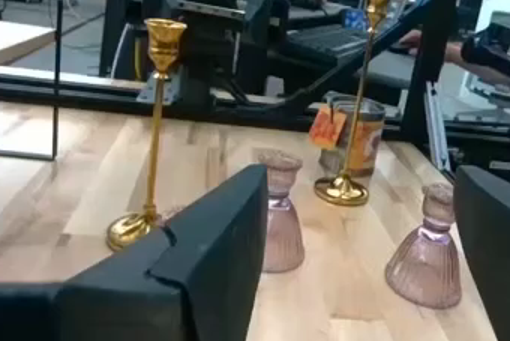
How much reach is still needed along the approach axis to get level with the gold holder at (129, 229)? 21.5cm
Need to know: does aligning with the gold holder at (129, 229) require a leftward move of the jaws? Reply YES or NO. YES
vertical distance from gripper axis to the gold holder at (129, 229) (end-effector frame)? 16.2cm down
